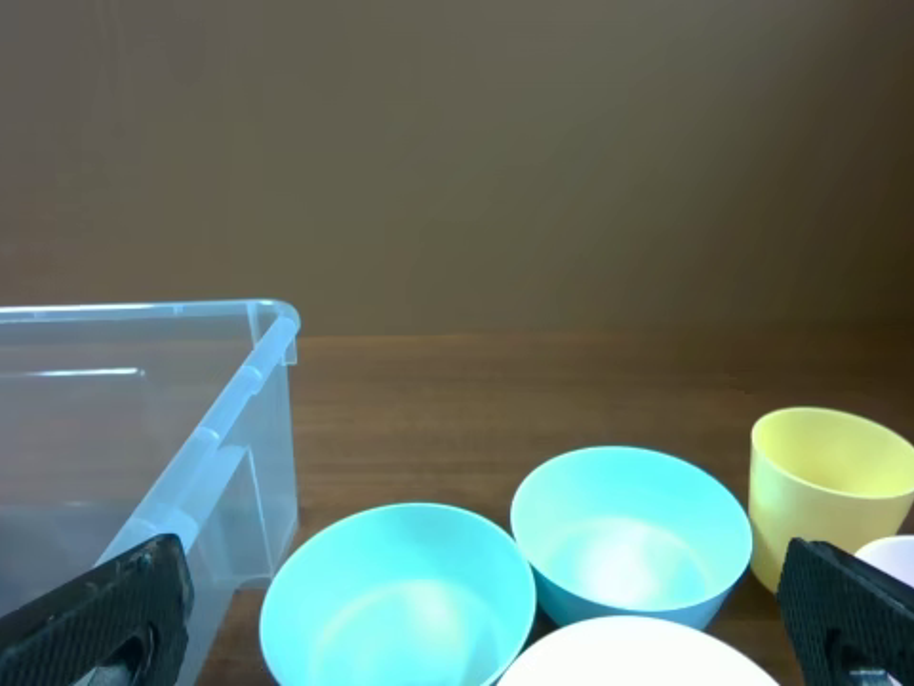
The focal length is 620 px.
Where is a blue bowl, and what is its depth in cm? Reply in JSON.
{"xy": [398, 606], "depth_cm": 31.7}
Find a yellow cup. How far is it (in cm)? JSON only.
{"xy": [838, 469], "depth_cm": 33.8}
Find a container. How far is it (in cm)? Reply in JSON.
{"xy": [111, 406], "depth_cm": 36.1}
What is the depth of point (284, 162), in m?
0.560
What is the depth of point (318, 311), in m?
0.624
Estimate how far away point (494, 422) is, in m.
0.485
